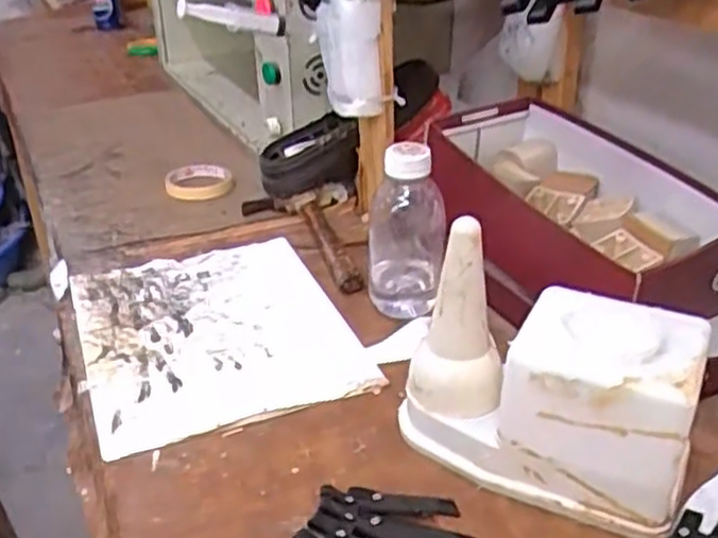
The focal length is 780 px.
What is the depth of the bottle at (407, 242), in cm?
73.4
